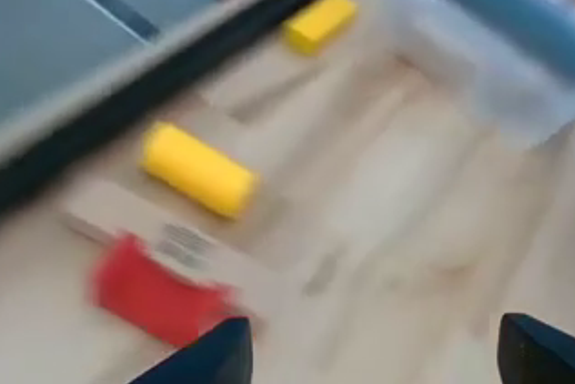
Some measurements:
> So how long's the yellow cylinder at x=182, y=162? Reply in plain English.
Maybe 66 mm.
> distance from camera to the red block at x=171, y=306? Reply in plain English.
The camera is 290 mm from the red block at x=171, y=306.
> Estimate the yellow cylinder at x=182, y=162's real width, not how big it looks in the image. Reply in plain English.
The yellow cylinder at x=182, y=162: about 29 mm.
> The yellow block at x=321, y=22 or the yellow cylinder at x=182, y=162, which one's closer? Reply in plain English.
The yellow cylinder is closer.
